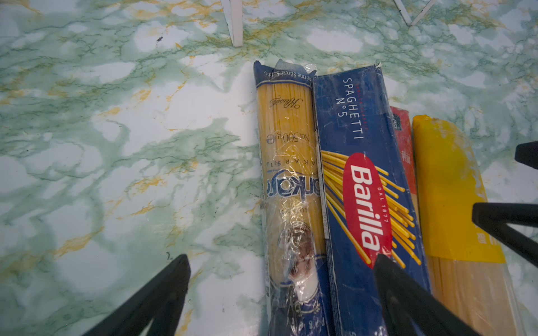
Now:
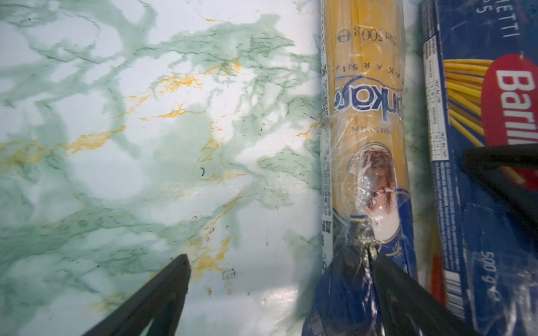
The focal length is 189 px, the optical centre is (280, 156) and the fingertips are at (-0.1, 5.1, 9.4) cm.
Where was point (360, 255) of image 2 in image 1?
[287, 315]
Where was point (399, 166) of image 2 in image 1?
[317, 236]
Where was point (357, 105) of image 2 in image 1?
[282, 193]
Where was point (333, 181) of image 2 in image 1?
[268, 253]
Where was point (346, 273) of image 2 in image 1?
[279, 330]
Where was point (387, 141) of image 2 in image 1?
[305, 218]
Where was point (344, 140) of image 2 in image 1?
[274, 220]
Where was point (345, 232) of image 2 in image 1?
[277, 296]
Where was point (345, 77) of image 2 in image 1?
[273, 171]
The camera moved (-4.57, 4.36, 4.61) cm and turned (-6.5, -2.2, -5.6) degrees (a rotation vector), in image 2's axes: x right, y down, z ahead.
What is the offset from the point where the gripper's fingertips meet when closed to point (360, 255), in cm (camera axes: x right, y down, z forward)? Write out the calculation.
In image 1: (287, 315)
Lens distortion: small
Without the rotation = (287, 315) rotated by (6.5, 2.2, 5.6) degrees = (280, 282)
Shift in x = 280 - 360 = -80 px
Pixels from centre = 280 - 280 = 0 px
Depth = (focal length * move right - pixels from centre * move ahead) / shift = (189 * (-4.57) - 0 * 4.61) / (-80) = (-863.73 - 0) / (-80) = -863.73 / (-80) = 10.8 cm
Right of the camera ≈ 4.6 cm
Down from the camera ≈ 5.3 cm
From the fingertips = (right, down, depth) - fingertips = (4.6, 5.3, 10.8) - (-0.1, 5.1, 9.4) = (4.7, 0.2, 1.4) cm
Between the fingers? maybe
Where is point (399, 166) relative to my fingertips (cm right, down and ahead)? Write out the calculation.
In image 1: (317, 236)
Lens distortion: small
Without the rotation = (317, 236) rotated by (6.5, 2.2, 5.6) degrees = (316, 216)
Shift in x = 316 - 399 = -83 px
Pixels from centre = 316 - 280 = 36 px
Depth = (focal length * move right - pixels from centre * move ahead) / shift = (189 * (-4.57) - 36 * 4.61) / (-83) = (-863.73 - 165.96) / (-83) = -1029.69 / (-83) = 12.4 cm
Right of the camera = (x - centre x) * depth / focal length = (399 - 280) * 12.4 / 189 = 7.8 cm
Down from the camera = (y - centre y) * depth / focal length = (166 - 156) * 12.4 / 189 = 0.7 cm
From the fingertips = (right, down, depth) - fingertips = (7.8, 0.7, 12.4) - (-0.1, 5.1, 9.4) = (7.9, -4.4, 3.0) cm
Between the fingers? no
